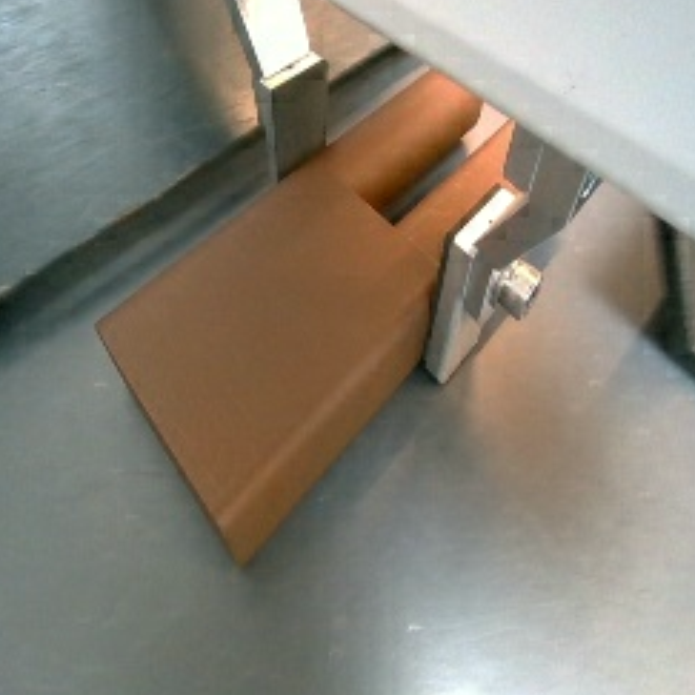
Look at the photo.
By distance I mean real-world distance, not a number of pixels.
est. distance the spot at pixel (350, 439) to the spot at pixel (650, 521)	8 centimetres
nearer of the spot at pixel (650, 521) and the spot at pixel (92, 170)	the spot at pixel (650, 521)
real distance the spot at pixel (233, 684) to the spot at pixel (398, 464)	6 centimetres
deeper object, the spot at pixel (350, 439) vs the spot at pixel (233, 684)	the spot at pixel (350, 439)
